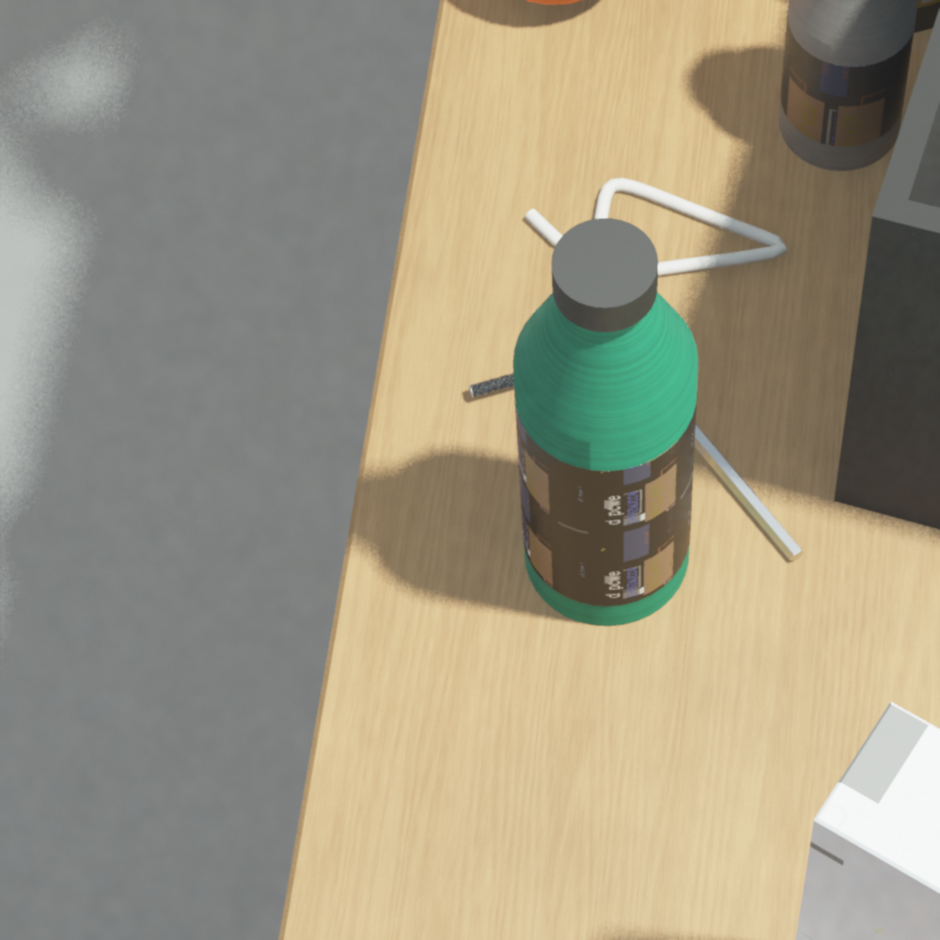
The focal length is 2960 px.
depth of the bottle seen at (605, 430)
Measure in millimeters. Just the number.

861

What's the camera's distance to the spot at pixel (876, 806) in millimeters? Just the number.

739

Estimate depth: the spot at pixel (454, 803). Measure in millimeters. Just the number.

942

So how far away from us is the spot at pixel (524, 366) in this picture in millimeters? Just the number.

869

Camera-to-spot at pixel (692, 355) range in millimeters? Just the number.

871

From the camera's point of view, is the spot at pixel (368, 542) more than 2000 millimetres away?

Nope.

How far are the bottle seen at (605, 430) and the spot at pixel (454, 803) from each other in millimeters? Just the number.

150

